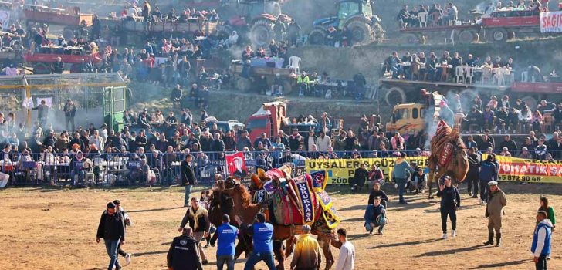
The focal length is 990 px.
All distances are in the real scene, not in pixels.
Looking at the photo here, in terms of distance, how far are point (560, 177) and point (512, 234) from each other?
7.84m

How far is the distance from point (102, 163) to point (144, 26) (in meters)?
23.6

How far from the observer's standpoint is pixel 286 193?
719 inches

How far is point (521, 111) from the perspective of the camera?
35969 mm

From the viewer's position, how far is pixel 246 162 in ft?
102

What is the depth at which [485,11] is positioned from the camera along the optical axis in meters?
53.2

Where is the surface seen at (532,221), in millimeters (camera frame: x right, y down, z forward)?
(6202, 2125, 24469)

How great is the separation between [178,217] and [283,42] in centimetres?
2504

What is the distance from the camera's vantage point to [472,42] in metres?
48.6

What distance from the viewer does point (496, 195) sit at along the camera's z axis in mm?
21062

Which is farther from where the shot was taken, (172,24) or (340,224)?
(172,24)

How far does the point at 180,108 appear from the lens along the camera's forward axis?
148 ft

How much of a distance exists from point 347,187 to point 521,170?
17.4 feet

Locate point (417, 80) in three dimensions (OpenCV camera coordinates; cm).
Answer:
(575, -230, 4181)

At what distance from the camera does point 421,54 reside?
141 ft

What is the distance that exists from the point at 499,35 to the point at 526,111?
41.0ft

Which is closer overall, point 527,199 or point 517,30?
point 527,199

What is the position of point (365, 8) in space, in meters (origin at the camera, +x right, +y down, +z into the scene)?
(4.45, -6.64, 52.16)

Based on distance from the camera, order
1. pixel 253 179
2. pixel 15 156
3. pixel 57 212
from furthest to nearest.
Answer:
1. pixel 15 156
2. pixel 57 212
3. pixel 253 179

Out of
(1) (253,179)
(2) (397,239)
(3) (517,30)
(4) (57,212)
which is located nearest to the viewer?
(1) (253,179)

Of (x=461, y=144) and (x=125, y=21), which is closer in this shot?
(x=461, y=144)

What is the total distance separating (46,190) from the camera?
30.5m

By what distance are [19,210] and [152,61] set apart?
21.5 metres
